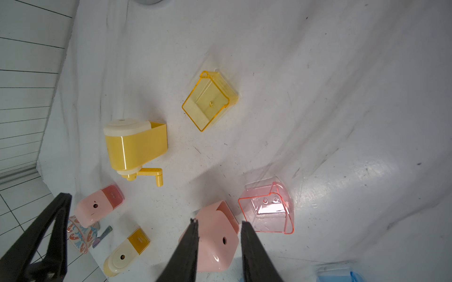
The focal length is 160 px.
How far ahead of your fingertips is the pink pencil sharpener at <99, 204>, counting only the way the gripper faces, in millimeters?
193 mm

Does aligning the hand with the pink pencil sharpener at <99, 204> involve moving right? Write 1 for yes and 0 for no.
0

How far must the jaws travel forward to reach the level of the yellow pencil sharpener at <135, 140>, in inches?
5.4 in

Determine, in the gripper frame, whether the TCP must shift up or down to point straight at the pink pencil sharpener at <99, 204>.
down

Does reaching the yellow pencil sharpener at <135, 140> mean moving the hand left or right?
left

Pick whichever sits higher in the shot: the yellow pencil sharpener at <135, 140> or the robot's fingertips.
the yellow pencil sharpener at <135, 140>

